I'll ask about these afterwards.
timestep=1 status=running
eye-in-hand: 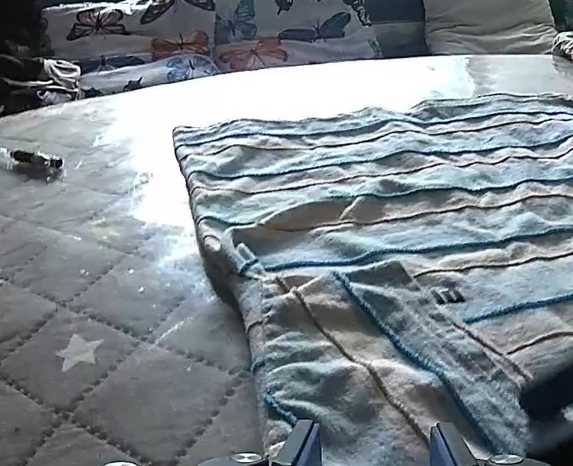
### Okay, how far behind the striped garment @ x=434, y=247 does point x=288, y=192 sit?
Approx. 7 cm.

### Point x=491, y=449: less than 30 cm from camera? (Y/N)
Y.

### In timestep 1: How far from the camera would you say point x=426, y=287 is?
Approx. 27 cm.

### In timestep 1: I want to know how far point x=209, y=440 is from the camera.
Approx. 20 cm.

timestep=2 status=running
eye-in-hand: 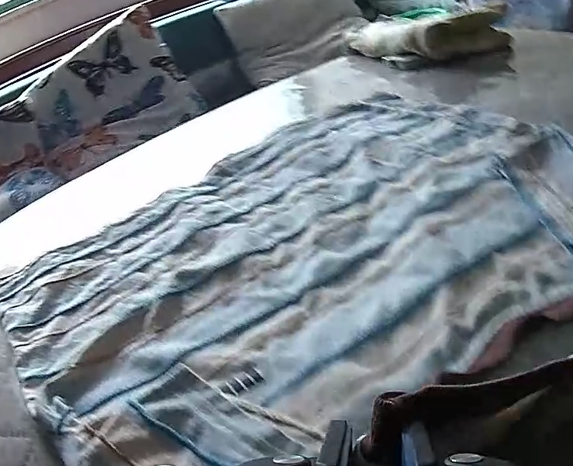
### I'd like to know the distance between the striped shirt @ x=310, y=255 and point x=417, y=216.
Approx. 7 cm.

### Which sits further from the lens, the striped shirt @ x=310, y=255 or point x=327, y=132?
Point x=327, y=132.

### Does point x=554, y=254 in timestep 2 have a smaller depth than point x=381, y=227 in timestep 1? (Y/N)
Y.

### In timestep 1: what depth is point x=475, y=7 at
Approx. 206 cm.

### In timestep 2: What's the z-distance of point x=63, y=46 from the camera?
Approx. 223 cm.

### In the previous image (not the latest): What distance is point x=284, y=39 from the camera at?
Approx. 192 cm.

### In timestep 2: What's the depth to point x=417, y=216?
Approx. 35 cm.

